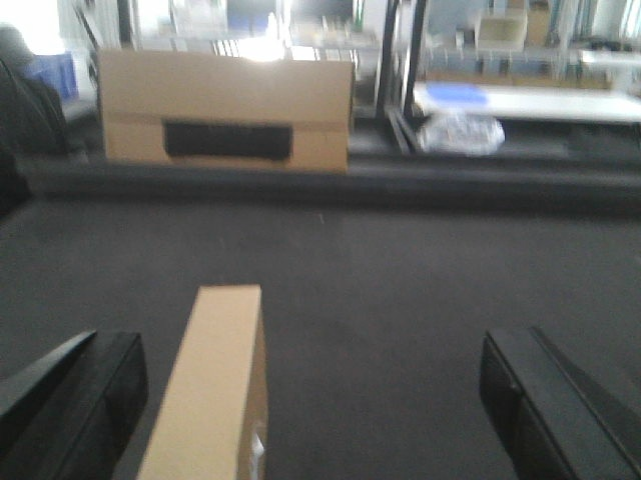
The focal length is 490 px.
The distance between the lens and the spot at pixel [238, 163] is 100.5 cm.
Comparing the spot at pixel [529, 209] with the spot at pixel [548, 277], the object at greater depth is the spot at pixel [529, 209].
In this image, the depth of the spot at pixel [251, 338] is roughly 40.2 cm.
